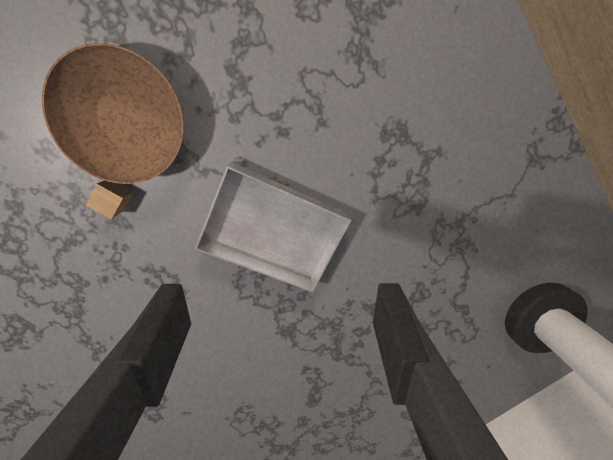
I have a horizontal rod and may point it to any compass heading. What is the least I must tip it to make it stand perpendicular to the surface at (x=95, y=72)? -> 47°
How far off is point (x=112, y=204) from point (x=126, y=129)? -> 0.066 m
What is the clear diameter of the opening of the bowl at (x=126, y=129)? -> 0.100 m
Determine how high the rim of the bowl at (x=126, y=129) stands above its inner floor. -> 0.028 m
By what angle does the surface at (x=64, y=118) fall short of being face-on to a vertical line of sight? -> 52°
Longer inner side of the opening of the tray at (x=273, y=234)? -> 0.120 m
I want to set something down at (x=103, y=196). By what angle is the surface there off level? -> 0°
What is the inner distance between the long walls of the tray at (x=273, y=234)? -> 0.081 m
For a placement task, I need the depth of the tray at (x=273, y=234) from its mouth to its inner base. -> 0.023 m
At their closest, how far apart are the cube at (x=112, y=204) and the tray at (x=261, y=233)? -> 0.071 m
